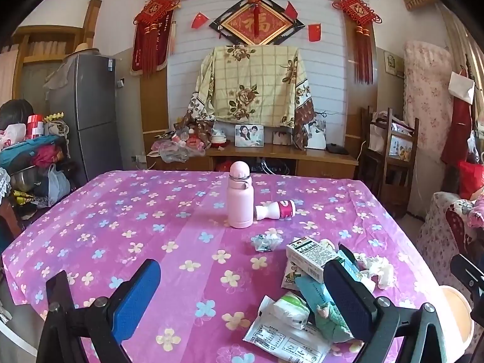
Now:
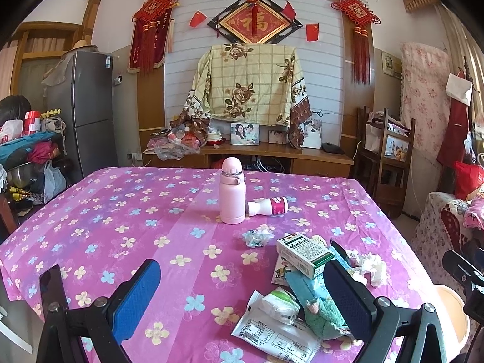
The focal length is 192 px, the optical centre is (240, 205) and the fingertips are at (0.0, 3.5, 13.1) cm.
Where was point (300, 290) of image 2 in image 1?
[310, 295]
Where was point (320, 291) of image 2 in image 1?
[328, 294]
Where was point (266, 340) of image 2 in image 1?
[277, 344]
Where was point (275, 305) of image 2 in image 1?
[286, 310]
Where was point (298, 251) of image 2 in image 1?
[308, 256]
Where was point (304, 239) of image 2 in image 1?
[313, 244]
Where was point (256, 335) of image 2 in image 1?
[267, 340]
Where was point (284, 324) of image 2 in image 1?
[295, 328]
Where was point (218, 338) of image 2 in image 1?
[230, 343]
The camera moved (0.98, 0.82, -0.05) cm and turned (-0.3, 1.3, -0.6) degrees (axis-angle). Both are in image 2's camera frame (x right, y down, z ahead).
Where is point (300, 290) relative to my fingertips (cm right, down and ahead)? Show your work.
Same point in image 1: (310, 295)
Lens distortion: too large to triangulate
Depth ≈ 27.4 cm
Right of the camera ≈ 9.5 cm
Down from the camera ≈ 13.5 cm
From the fingertips = (right, down, depth) - fingertips = (9.5, 13.5, 27.4) - (0.0, 3.5, 13.1) = (9.5, 10.0, 14.3) cm
Between the fingers? no
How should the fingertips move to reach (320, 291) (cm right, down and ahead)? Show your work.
Same point in image 1: (328, 294)
Lens distortion: too large to triangulate
Depth ≈ 26.0 cm
Right of the camera ≈ 12.5 cm
Down from the camera ≈ 13.3 cm
From the fingertips = (right, down, depth) - fingertips = (12.5, 13.3, 26.0) - (0.0, 3.5, 13.1) = (12.5, 9.8, 12.9) cm
Between the fingers? no
